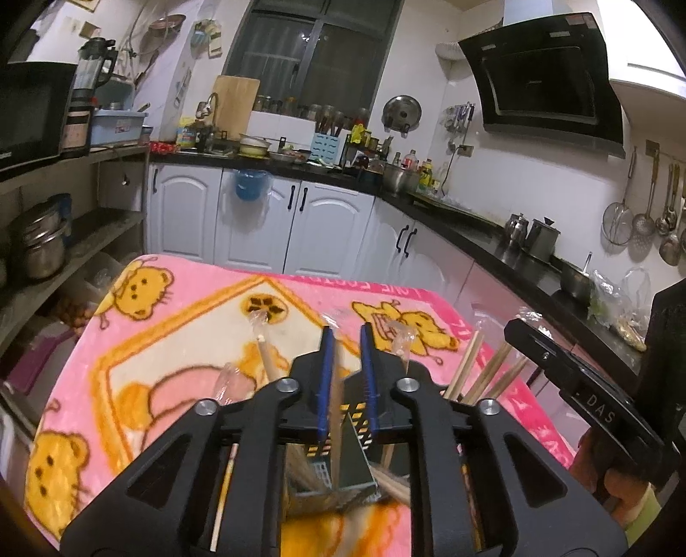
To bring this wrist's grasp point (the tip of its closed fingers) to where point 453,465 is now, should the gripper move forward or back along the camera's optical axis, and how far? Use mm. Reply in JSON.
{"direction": "back", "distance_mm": 87}

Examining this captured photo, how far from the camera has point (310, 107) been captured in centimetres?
159.8

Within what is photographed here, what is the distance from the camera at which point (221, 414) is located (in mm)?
63

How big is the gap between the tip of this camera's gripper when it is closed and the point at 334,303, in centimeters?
41.4

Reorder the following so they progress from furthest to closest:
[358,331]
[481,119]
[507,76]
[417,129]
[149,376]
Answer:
[417,129]
[481,119]
[507,76]
[358,331]
[149,376]

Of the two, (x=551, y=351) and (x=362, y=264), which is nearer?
(x=551, y=351)

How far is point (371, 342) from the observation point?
0.104 m

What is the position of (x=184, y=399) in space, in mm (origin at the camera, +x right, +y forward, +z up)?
(-191, 251, -153)

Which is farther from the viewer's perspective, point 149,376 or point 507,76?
point 507,76

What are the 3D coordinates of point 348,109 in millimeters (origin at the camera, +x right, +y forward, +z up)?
(41, 1671, 1196)

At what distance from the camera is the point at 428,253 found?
35.94 inches

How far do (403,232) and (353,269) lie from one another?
52.8 cm

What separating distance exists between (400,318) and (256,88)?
1.731m

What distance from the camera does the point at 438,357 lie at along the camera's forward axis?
0.455 m

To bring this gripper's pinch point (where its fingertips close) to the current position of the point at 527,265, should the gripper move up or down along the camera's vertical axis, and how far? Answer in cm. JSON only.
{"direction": "up", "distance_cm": 5.9}

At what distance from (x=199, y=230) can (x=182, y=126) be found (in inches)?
31.47

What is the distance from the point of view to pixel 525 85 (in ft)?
2.522

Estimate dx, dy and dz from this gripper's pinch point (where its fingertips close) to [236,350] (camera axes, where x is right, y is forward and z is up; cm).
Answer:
(-15.5, 22.5, -7.9)

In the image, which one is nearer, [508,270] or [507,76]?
[508,270]

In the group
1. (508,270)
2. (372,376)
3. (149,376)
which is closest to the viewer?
(372,376)

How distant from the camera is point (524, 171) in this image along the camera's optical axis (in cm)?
103.0

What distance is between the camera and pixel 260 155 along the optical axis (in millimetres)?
1408

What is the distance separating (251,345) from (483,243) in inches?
27.63

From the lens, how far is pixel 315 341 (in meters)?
0.423

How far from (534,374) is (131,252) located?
173.9 centimetres

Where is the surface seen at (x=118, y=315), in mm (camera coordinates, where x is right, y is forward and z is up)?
(-372, 318, -71)

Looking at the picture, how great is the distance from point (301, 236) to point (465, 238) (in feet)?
2.988
